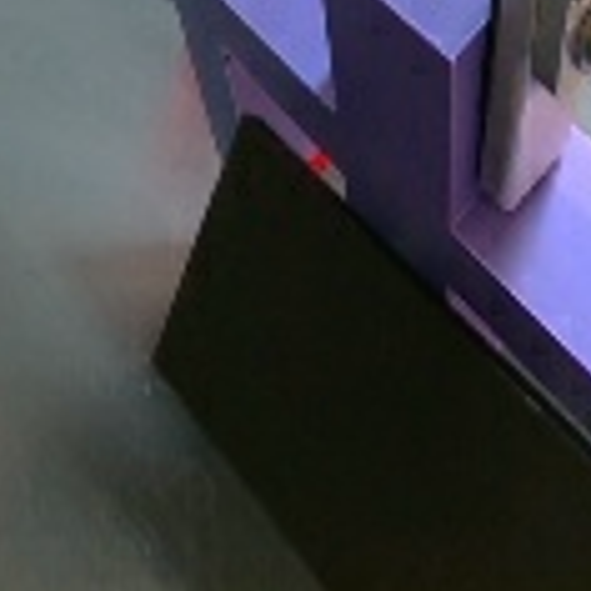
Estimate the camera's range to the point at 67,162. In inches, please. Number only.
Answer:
9.4
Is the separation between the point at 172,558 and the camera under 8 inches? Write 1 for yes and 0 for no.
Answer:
1
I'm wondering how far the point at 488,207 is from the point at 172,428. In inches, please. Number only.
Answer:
3.0
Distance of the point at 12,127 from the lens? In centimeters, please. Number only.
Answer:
23.9
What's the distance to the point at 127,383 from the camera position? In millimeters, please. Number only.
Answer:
174
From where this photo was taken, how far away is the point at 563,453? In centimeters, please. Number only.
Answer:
12.7
